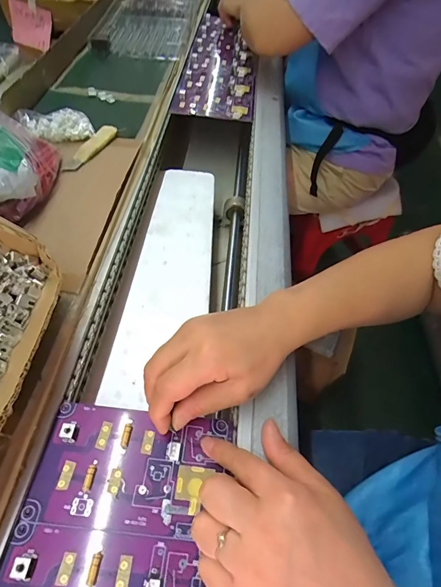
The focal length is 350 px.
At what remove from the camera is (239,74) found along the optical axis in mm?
731

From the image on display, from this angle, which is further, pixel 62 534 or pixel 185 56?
pixel 185 56

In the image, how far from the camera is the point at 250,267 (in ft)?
1.279

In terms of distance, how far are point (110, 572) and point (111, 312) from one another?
9.18 inches

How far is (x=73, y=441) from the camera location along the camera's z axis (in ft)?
0.886

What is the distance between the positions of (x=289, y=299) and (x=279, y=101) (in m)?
0.494

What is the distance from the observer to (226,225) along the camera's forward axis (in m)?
0.584

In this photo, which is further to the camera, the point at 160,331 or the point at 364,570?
the point at 160,331

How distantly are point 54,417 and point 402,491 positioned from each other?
36.6 centimetres

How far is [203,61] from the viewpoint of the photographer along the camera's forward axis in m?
0.746

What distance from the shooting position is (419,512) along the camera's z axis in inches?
13.53

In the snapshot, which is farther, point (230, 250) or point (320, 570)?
point (230, 250)

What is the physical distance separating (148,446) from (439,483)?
0.255 metres

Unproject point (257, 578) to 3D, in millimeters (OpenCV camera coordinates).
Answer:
(20, 159, 193)

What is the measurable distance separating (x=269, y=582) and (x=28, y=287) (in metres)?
0.273

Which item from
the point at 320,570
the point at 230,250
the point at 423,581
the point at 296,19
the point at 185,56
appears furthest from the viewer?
the point at 185,56

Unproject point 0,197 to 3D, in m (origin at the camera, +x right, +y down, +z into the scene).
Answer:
(-0.224, -0.097, 0.352)

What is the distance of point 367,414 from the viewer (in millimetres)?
1158

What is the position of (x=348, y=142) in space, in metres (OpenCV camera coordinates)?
(0.279, -0.331, 0.756)

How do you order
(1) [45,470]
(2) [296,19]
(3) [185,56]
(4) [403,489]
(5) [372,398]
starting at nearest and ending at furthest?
1. (1) [45,470]
2. (4) [403,489]
3. (2) [296,19]
4. (3) [185,56]
5. (5) [372,398]

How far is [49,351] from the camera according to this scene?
0.300 metres

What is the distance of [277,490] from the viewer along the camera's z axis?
213mm

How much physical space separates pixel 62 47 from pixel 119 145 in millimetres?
306
